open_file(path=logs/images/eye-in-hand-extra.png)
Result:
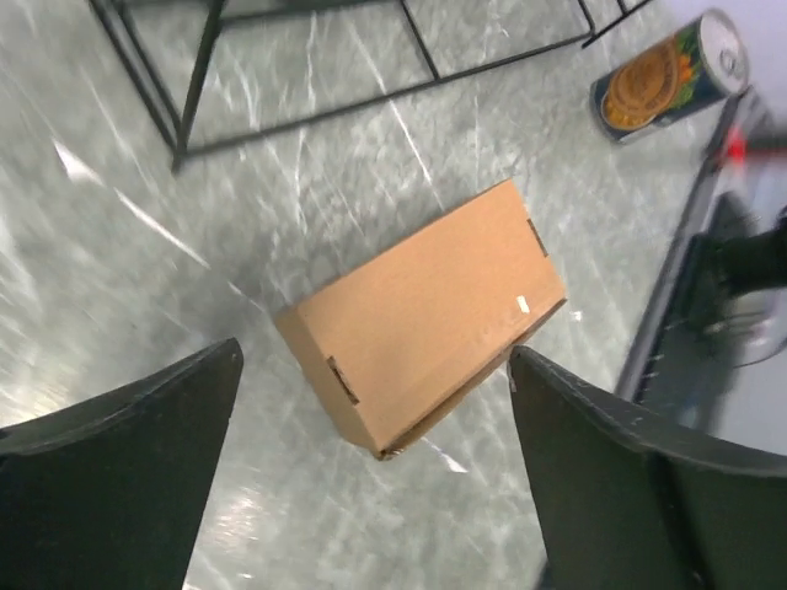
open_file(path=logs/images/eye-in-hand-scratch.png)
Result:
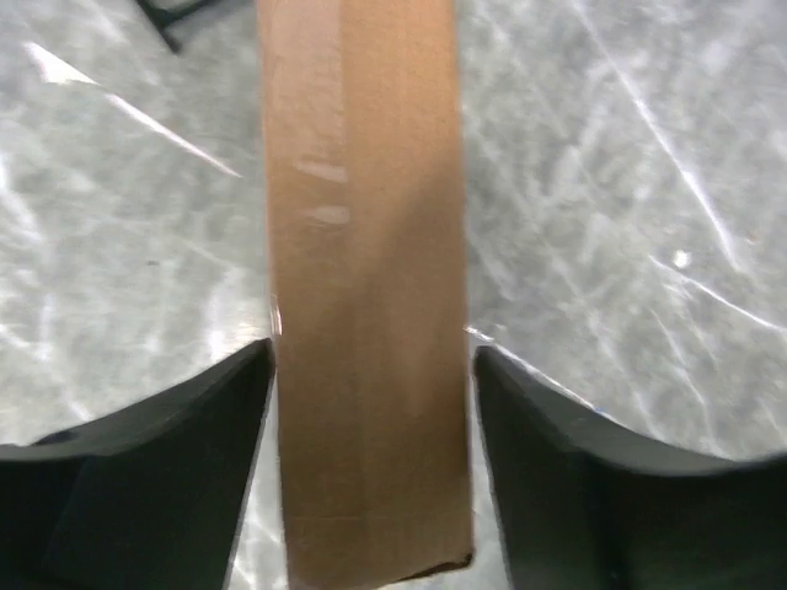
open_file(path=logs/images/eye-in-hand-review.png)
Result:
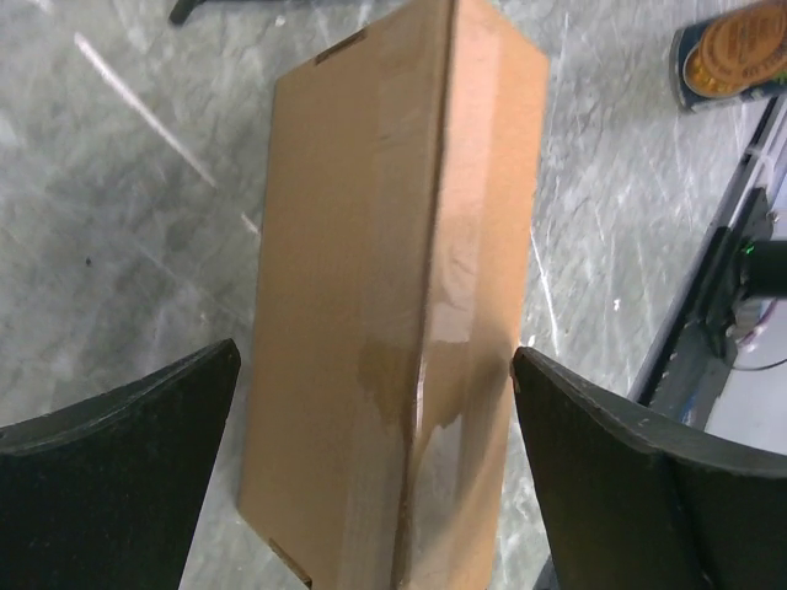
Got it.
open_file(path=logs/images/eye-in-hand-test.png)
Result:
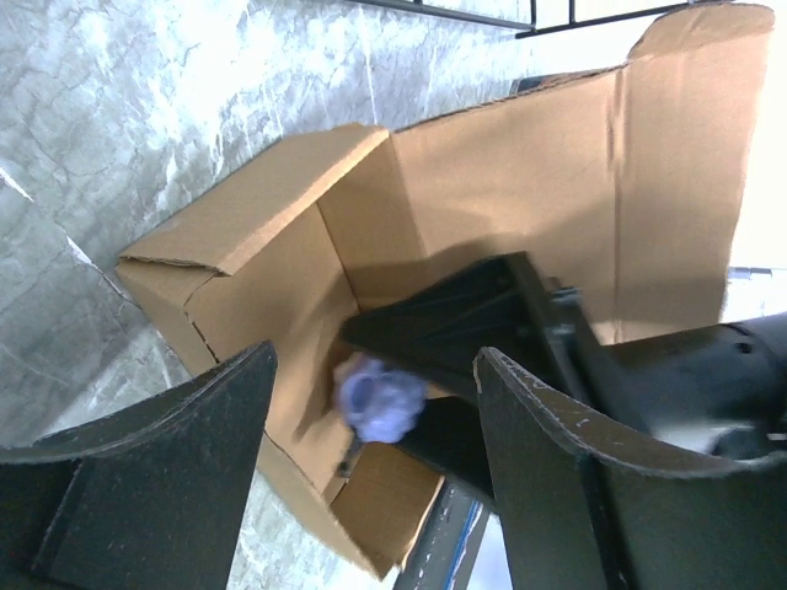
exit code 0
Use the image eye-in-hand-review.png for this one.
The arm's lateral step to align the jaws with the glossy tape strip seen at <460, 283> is 1 in right.
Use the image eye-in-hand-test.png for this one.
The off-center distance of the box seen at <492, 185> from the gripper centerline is 2 in right.
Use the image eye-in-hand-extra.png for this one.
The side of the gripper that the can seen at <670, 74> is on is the right.
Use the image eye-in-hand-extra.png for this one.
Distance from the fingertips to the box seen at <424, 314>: 6 in.
